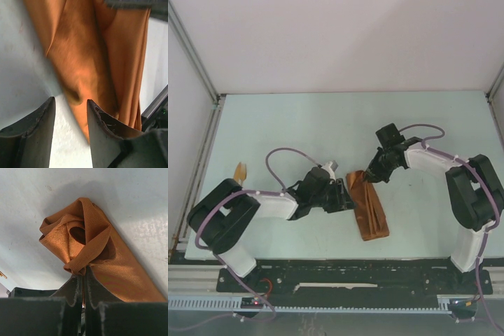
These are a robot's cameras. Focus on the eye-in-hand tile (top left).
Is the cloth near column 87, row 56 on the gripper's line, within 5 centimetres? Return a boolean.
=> true
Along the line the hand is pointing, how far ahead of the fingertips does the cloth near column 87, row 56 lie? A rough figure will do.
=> The cloth near column 87, row 56: 3 centimetres.
